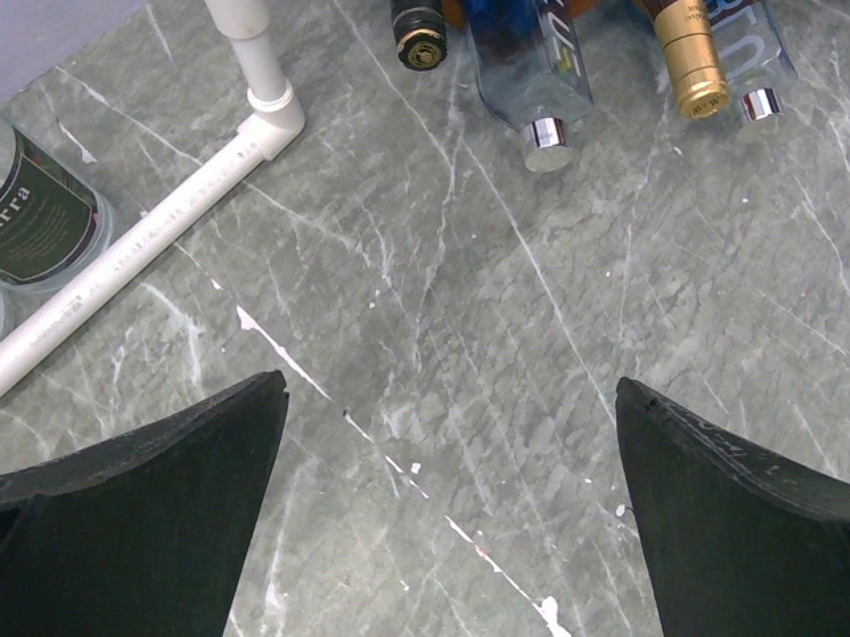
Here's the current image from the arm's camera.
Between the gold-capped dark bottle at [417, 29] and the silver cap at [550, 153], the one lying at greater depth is the silver cap.
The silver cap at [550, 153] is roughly 1.2 in across.
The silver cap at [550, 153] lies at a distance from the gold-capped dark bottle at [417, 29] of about 4.8 in.
